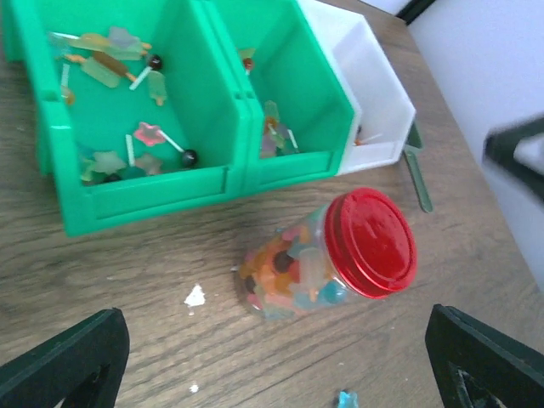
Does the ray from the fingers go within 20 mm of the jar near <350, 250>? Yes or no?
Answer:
No.
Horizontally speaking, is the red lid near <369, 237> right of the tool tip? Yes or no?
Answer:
Yes.
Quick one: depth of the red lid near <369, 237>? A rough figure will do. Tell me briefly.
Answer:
Maybe 185 mm.
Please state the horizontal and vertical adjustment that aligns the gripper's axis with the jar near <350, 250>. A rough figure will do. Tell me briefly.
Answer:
Go 38 mm right and 21 mm down.
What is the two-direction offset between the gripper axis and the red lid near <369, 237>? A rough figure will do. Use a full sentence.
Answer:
It's 51 mm right and 22 mm down in the gripper's frame.
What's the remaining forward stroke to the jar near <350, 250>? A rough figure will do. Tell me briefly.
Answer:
About 75 mm.
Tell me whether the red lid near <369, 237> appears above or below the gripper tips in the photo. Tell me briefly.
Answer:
In the photo, the red lid near <369, 237> is above the gripper tips.
